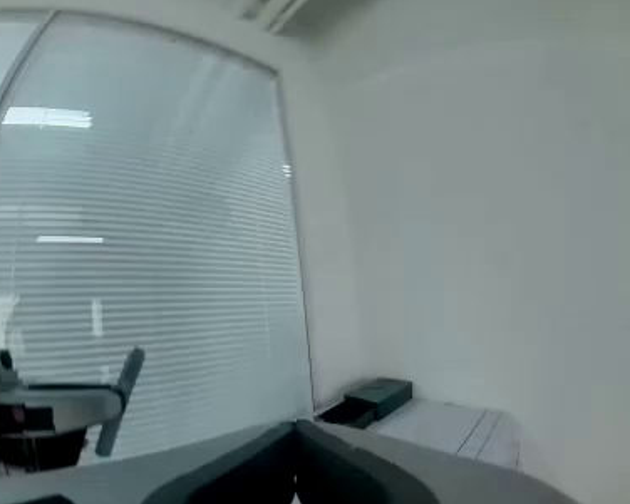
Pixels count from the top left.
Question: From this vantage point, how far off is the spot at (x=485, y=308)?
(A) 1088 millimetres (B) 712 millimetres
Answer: B

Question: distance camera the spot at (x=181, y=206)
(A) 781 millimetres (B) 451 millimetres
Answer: A

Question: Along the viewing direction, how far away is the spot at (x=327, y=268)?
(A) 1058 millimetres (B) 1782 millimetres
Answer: A

